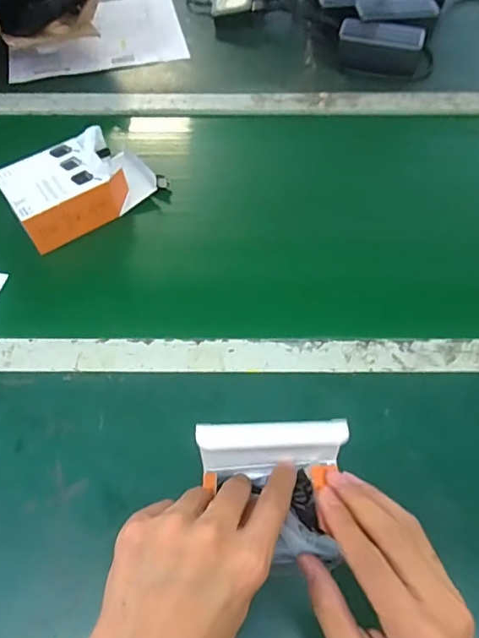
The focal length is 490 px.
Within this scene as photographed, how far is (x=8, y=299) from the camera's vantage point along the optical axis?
577 mm

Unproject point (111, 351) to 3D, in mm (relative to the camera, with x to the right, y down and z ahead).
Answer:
(-136, 35, 526)

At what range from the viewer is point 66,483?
0.457 m

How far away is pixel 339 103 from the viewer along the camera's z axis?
0.750 metres

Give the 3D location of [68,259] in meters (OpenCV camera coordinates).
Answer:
(-0.213, -0.075, 0.610)

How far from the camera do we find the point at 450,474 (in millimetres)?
463

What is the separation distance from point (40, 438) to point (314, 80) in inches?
26.37

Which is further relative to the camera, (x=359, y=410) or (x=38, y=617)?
(x=359, y=410)

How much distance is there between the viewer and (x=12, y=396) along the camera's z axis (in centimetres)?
50.5

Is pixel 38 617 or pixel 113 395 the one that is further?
pixel 113 395

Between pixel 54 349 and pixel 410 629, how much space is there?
0.418 metres

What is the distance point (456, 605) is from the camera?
27.9cm

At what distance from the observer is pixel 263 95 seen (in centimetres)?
75.4

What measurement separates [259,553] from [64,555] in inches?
9.90

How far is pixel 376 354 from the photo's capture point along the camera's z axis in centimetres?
52.3

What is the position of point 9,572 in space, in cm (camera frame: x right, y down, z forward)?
(-19.6, 21.6, 42.3)

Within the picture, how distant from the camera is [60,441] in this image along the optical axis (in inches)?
18.86

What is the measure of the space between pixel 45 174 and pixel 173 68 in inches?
13.52

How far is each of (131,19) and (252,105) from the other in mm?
309

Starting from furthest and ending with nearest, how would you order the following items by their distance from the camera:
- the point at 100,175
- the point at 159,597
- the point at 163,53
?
the point at 163,53 → the point at 100,175 → the point at 159,597

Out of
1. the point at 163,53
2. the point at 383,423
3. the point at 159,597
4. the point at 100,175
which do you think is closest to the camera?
the point at 159,597

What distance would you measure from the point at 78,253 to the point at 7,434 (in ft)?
0.778

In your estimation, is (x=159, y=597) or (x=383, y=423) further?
(x=383, y=423)
